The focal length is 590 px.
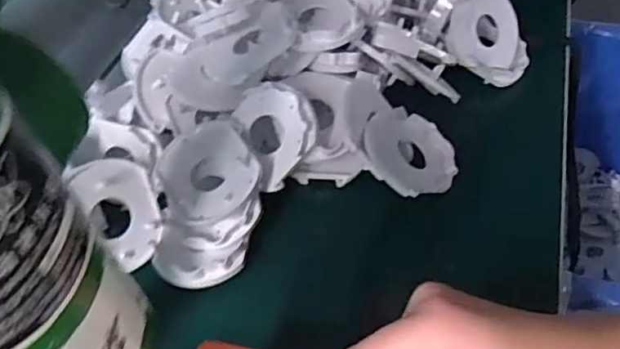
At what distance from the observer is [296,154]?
1.239ft

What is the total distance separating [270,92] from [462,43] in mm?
156

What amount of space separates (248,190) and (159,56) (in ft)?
0.419

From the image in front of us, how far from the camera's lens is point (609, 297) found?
1.696 ft

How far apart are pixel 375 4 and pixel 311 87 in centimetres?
8.7

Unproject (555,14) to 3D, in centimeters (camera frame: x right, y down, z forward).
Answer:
(25.7, -16.8, 58.9)

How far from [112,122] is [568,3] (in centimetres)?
45.2

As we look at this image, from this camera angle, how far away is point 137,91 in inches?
16.34

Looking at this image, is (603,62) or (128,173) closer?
(128,173)

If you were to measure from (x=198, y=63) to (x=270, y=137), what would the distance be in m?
0.076

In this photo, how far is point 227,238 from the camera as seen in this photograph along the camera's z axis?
0.374 meters

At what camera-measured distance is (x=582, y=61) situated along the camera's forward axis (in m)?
0.779

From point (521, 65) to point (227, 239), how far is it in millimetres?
270

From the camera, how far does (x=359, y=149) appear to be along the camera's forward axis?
15.11 inches

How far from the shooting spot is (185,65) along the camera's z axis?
0.422 m

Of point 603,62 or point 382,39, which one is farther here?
point 603,62

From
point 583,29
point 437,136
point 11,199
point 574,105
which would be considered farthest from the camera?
point 574,105

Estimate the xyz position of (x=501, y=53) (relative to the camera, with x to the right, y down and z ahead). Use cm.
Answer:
(15.5, -9.8, 46.0)

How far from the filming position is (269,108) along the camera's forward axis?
15.39 inches

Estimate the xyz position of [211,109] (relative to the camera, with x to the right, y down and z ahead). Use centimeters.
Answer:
(-6.5, -4.3, 40.0)

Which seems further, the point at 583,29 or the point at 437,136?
the point at 583,29

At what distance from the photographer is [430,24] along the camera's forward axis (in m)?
0.459

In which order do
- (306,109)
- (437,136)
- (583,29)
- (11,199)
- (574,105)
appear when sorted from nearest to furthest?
(11,199)
(306,109)
(437,136)
(583,29)
(574,105)
